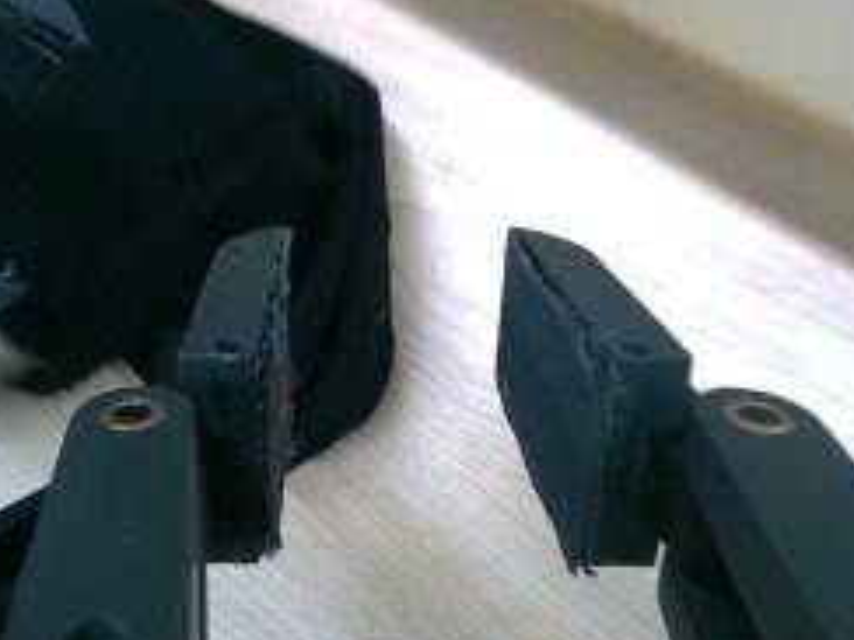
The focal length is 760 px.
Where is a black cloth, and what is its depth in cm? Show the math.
Position in the image: (201, 134)
Endpoints: (11, 338), (320, 55)
Span in the image = √((320 − 11)² + (338 − 55)²) = 419 px
Actual span ≈ 9.6 cm
Distance from the camera = focal length × actual span ÷ span in the image = 760 × 9.6 ÷ 419 = 17.4 cm
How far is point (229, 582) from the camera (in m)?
0.151
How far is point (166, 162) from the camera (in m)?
0.172
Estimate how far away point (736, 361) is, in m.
0.140
